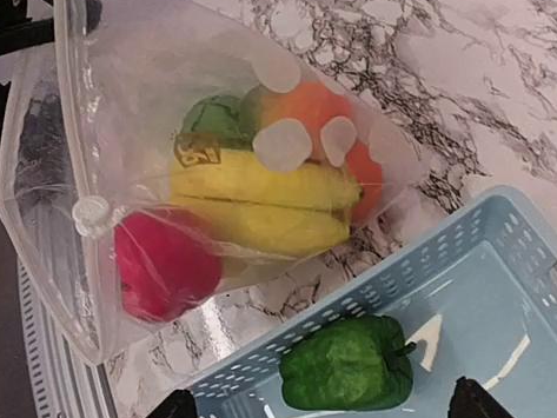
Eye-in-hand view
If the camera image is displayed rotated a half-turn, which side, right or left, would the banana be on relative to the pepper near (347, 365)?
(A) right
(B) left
A
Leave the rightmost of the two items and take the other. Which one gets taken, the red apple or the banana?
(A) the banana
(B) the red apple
B
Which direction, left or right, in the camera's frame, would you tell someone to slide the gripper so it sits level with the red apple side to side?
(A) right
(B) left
B
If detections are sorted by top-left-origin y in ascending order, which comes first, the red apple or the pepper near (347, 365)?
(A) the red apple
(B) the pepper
A
